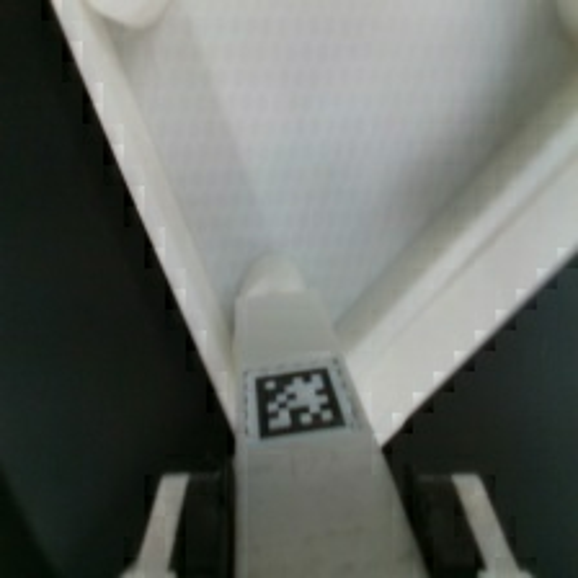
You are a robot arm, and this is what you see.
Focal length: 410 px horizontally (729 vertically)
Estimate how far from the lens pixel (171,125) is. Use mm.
It's roughly 175 mm from the lens.

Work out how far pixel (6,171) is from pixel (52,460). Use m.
Estimated: 0.077 m.

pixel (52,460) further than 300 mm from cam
no

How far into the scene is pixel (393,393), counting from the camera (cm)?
17.0 cm from the camera.

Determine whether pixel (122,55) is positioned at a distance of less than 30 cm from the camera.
yes

